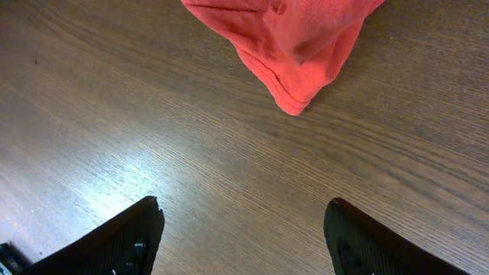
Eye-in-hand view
Robot, how far are your fingertips from the orange-red cloth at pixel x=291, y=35?
a. 13 cm
b. 22 cm
a. 13 cm
